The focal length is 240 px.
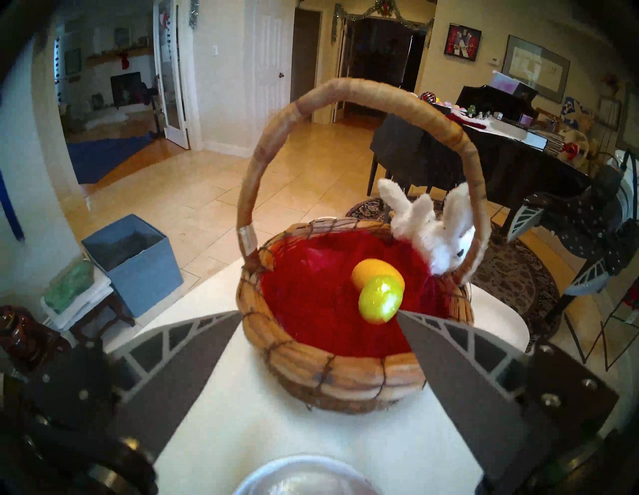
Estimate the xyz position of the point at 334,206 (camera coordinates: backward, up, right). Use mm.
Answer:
(-2208, 367, 144)

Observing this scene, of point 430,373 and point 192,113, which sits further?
point 192,113

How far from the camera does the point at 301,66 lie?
3.877m

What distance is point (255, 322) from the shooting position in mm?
196

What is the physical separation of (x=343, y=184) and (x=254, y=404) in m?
2.498

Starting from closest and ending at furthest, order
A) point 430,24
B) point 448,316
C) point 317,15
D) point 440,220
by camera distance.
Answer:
point 448,316 → point 440,220 → point 430,24 → point 317,15

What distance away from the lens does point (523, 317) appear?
1.343 m

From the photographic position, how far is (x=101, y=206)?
1870 millimetres

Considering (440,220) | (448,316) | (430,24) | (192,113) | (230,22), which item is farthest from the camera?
(430,24)

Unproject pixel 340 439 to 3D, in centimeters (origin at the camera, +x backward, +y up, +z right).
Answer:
(-22.9, -20.0, 2.2)

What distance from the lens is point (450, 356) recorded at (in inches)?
2.88

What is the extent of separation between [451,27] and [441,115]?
2.994 metres

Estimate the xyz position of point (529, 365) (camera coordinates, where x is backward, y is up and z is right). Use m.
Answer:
(-0.055, -0.032, 0.057)

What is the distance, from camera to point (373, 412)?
25.3cm

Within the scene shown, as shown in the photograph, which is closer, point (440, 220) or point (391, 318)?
point (391, 318)

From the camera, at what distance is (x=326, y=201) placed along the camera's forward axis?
2251mm

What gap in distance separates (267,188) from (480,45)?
256.8 centimetres

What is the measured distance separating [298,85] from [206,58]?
206.5 cm

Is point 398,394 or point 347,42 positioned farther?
point 347,42

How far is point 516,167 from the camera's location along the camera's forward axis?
83.2 centimetres

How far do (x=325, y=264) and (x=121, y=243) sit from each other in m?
1.467

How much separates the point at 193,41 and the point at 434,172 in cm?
299.0

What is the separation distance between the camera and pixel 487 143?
2.768 ft
